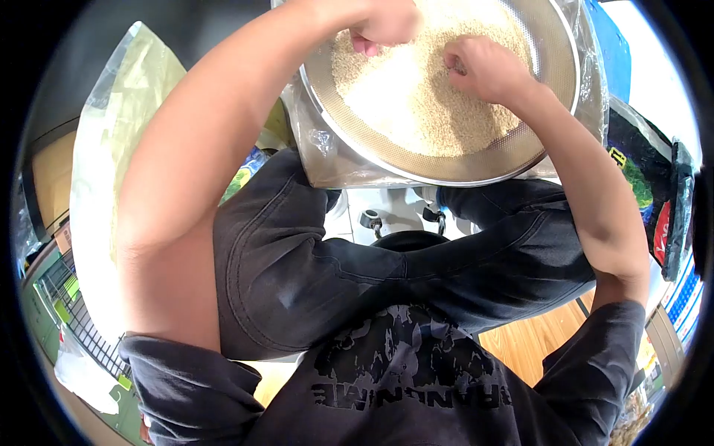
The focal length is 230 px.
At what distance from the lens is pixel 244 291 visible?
0.146m

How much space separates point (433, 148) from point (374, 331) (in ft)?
0.862

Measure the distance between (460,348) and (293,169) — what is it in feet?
1.076

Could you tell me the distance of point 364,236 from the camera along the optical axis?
0.751m

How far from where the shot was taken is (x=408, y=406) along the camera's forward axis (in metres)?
0.149

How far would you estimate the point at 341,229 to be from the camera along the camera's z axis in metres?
0.784

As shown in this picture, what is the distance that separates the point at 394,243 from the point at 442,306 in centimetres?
25.7

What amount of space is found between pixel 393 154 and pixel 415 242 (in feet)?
1.049

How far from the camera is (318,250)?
0.806ft

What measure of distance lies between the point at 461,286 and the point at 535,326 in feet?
2.494

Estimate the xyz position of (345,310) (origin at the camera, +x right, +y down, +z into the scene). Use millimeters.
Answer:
(-20, 105, 262)

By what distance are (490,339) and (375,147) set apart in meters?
0.900

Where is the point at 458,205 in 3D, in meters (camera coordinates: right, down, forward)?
(0.217, -0.040, 0.477)

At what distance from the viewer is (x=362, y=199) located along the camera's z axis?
33.98 inches

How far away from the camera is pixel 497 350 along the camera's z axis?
686 millimetres

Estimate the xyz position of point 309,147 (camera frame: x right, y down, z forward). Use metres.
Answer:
(-0.076, -0.111, 0.314)

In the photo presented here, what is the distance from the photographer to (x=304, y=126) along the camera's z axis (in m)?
0.291

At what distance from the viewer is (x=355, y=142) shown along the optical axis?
274mm
